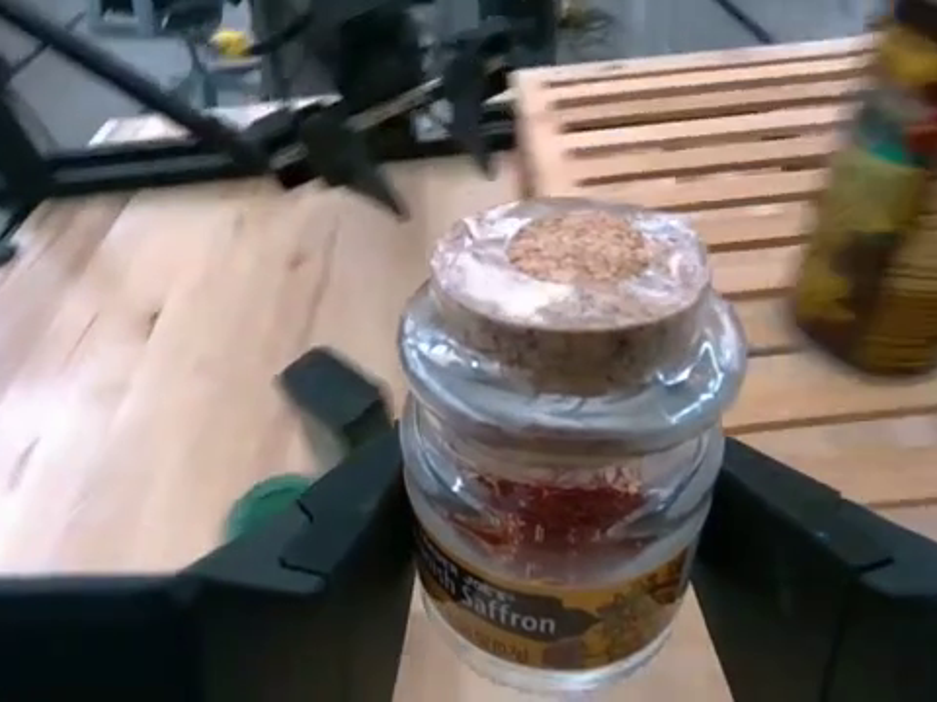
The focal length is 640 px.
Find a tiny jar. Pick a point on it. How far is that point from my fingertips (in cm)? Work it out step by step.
Where the fingertips would meet: at (545, 457), depth ≈ 10.9 cm
Tiny jar: at (572, 340), depth ≈ 6.4 cm
Ahead = object depth - fingertip depth = 6.4 - 10.9 = -4.5 cm
Right of the fingertips ≈ -0.2 cm
Down from the fingertips ≈ -1.9 cm
Distance = √(ahead² + right² + down²) = √((-4.5)² + (-0.2)² + (-1.9)²) = 4.9 cm
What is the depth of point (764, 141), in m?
0.279
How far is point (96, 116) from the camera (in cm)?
70.4
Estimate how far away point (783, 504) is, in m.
0.074
